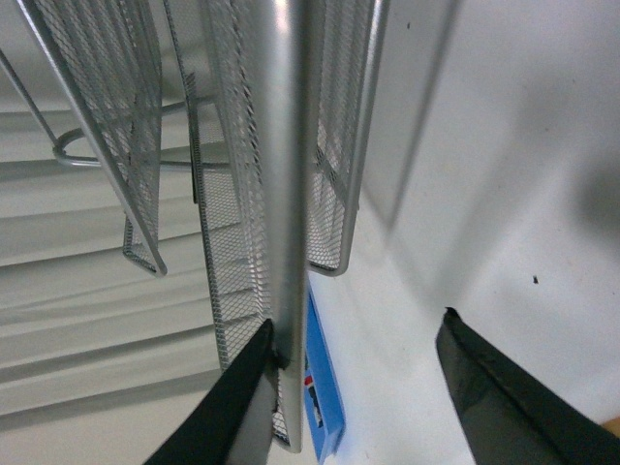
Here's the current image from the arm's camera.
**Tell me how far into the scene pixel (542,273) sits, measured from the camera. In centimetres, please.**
13.8 cm

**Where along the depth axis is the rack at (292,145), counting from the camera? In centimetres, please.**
6.0 cm

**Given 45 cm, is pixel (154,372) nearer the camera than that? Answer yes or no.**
no

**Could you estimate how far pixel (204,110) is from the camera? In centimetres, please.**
39.0 cm

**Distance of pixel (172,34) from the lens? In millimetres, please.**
379 mm

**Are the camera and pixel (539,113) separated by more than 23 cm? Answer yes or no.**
no

